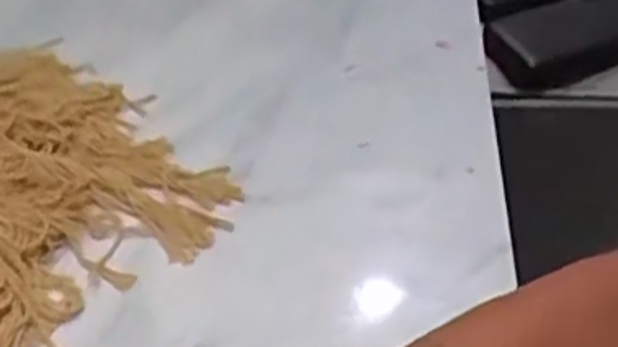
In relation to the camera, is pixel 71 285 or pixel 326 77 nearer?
pixel 71 285

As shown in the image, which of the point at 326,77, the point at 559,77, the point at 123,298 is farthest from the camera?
the point at 559,77

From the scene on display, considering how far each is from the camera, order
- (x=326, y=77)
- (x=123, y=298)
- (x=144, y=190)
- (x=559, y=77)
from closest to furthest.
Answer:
(x=123, y=298), (x=144, y=190), (x=326, y=77), (x=559, y=77)

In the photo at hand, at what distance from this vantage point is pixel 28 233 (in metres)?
0.488

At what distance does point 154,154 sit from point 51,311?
12.0 centimetres

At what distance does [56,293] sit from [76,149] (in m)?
0.104

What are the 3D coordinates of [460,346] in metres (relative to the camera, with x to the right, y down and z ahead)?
(0.056, 0.064, 0.346)

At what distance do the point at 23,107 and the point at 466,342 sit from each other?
324 millimetres

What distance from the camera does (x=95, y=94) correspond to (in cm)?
58.2

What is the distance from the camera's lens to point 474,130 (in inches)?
24.94

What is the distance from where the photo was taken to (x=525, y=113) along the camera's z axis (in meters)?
0.696

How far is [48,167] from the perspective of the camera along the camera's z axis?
20.74 inches

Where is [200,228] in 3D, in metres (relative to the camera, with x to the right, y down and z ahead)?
(-0.057, 0.029, 0.502)

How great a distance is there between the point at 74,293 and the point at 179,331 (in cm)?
5.9

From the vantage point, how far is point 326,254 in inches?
20.22

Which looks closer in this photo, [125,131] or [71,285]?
[71,285]

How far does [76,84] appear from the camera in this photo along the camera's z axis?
0.586 m

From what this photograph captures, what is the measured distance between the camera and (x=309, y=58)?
0.636 m

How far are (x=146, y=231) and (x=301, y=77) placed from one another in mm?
185

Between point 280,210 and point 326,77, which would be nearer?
point 280,210

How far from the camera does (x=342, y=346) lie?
46.9 centimetres

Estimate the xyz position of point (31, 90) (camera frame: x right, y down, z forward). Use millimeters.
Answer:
(-163, -48, 573)

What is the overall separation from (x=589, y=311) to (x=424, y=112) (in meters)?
0.284
